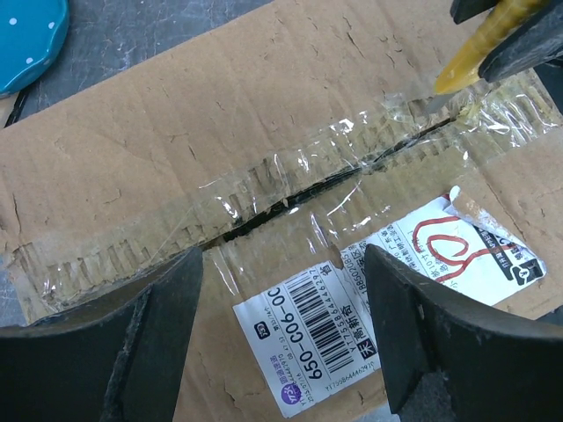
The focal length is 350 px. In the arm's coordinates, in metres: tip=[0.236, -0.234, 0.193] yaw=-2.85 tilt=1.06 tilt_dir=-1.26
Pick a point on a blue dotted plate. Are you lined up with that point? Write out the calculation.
Blue dotted plate: pixel (33, 25)
Spot straight below the gripper: (282, 255)
Gap right in the image: about -0.258 m
Gap up in the image: about 0.239 m
Image right, in the arm's axes = (cos(yaw), sin(yaw)) = (cos(-2.85), sin(-2.85)) = (-0.958, -0.287)
Image up, in the arm's axes = (-sin(yaw), cos(yaw)) = (0.287, -0.958)
Move = gap right * image right + gap up * image up = -0.258 * (-0.958, -0.287) + 0.239 * (0.287, -0.958) = (0.316, -0.155) m
Target = tip + move = (0.236, -0.234) + (0.316, -0.155) = (0.552, -0.389) m
Length of the move = sqrt(0.316^2 + (-0.155)^2) = 0.352 m
Lined up (within 0.02 m)? 0.352 >= 0.02, so no
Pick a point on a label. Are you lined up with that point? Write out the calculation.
Label: pixel (308, 327)
Spot straight below the gripper: (282, 255)
Gap right in the image: about 0.011 m
Gap up in the image: about -0.030 m
Image right, in the arm's axes = (cos(yaw), sin(yaw)) = (cos(-2.85), sin(-2.85)) = (-0.958, -0.287)
Image up, in the arm's axes = (-sin(yaw), cos(yaw)) = (0.287, -0.958)
Move = gap right * image right + gap up * image up = 0.011 * (-0.958, -0.287) + (-0.030) * (0.287, -0.958) = (-0.019, 0.026) m
Target = tip + move = (0.236, -0.234) + (-0.019, 0.026) = (0.217, -0.208) m
Length of the move = sqrt((-0.019)^2 + 0.026^2) = 0.032 m
Lined up (within 0.02 m)? 0.032 >= 0.02, so no
